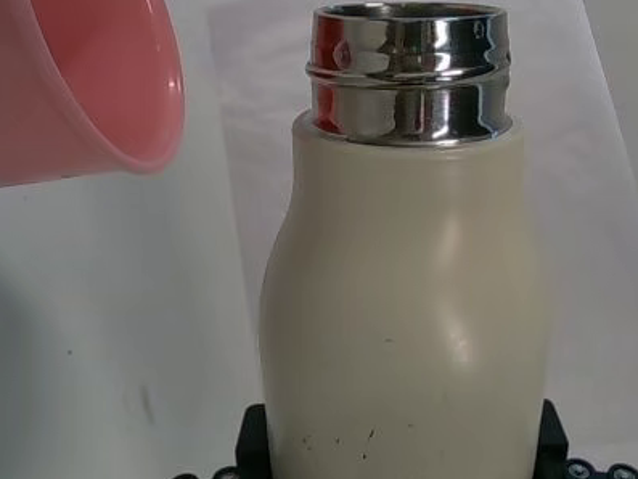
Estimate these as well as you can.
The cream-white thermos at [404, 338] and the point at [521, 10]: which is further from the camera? the point at [521, 10]
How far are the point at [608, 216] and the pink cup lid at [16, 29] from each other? 46.4 centimeters
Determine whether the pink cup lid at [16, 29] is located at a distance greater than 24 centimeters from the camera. nope
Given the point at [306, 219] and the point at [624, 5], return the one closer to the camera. the point at [306, 219]
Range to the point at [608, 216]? 47.8 centimeters
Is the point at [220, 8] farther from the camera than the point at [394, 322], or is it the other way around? the point at [220, 8]
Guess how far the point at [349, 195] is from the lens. 12.1 centimeters
